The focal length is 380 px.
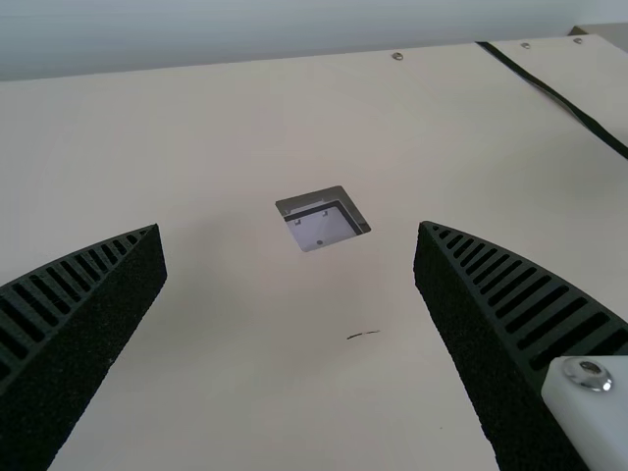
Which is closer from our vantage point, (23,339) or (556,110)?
(23,339)

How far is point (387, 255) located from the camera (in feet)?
0.955

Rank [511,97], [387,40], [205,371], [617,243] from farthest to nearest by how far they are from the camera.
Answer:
[387,40] → [511,97] → [617,243] → [205,371]

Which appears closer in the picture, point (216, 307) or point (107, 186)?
point (216, 307)

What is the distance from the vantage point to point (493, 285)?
92 mm

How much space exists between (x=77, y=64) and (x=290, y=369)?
36.4 centimetres

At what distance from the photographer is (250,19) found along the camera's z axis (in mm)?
425

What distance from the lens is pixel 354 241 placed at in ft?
0.961

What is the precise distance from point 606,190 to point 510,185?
11.9 centimetres

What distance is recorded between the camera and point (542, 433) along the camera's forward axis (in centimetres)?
6.5

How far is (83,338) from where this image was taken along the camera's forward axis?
0.088m

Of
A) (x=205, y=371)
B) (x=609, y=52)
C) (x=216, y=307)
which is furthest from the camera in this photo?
(x=609, y=52)

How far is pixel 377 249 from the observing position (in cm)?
29.2

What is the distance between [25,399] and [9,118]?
0.320 m

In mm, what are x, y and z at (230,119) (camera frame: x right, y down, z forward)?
(-77, -101, 351)

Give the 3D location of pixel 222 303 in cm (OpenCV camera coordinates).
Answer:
(-5.8, 4.7, 24.2)

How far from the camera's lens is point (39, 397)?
74 millimetres

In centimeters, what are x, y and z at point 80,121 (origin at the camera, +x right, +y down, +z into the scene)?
(-19.3, -9.0, 31.4)

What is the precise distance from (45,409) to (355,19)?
524 mm

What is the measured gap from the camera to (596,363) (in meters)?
0.064

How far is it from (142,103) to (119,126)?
36mm

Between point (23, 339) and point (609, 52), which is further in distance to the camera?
point (609, 52)

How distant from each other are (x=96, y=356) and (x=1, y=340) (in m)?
0.022
